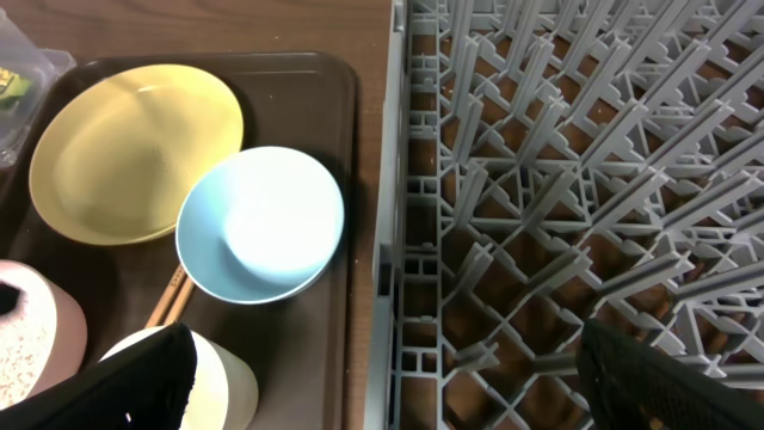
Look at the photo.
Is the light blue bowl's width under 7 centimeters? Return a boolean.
false
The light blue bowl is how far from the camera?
Approximately 31.3 centimeters.
